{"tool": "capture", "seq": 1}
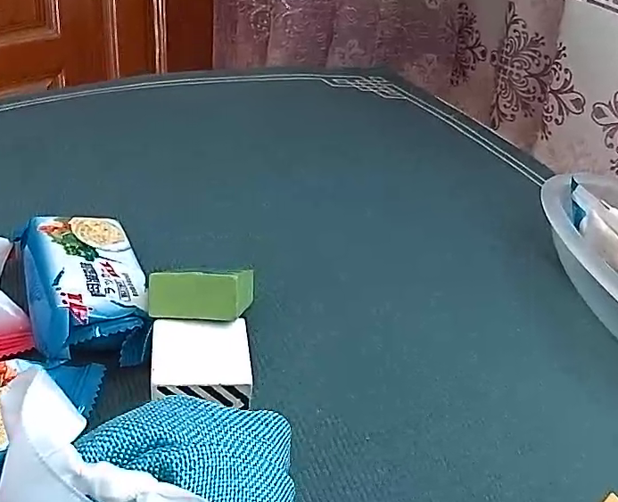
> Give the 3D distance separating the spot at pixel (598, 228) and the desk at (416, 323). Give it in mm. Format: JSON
{"result_mm": 141}
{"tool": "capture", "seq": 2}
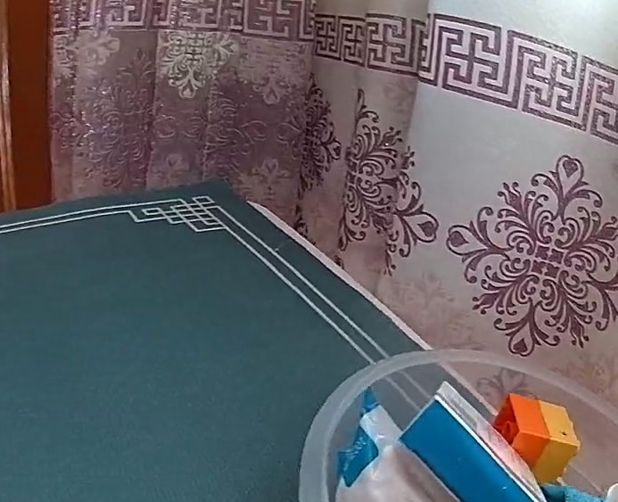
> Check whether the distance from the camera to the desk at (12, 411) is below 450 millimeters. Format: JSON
{"result": true}
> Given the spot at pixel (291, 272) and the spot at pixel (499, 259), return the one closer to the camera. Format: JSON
{"result": "spot at pixel (499, 259)"}
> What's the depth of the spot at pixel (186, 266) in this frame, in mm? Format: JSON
{"result_mm": 400}
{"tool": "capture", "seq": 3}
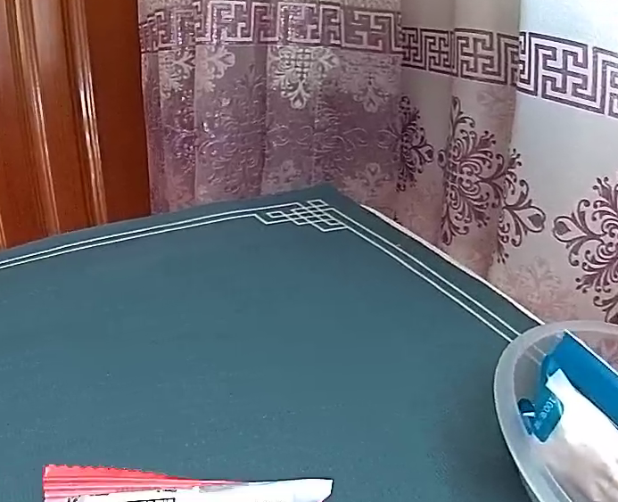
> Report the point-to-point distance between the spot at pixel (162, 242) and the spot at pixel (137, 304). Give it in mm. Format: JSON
{"result_mm": 104}
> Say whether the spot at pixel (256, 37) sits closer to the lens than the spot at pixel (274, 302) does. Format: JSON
{"result": false}
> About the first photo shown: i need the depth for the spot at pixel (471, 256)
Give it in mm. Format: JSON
{"result_mm": 304}
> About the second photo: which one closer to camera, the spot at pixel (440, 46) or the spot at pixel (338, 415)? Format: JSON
{"result": "spot at pixel (338, 415)"}
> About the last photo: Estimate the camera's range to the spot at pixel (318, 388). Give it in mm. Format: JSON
{"result_mm": 302}
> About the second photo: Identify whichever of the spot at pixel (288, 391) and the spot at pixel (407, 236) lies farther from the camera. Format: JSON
{"result": "spot at pixel (407, 236)"}
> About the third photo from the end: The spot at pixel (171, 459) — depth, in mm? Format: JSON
{"result_mm": 94}
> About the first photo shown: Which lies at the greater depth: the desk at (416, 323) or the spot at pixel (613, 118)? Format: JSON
{"result": "spot at pixel (613, 118)"}
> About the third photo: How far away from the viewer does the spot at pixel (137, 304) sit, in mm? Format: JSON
{"result_mm": 369}
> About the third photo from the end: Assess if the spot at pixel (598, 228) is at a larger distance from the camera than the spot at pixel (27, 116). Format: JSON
{"result": false}
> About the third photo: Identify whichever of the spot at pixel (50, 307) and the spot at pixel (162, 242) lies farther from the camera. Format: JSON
{"result": "spot at pixel (162, 242)"}
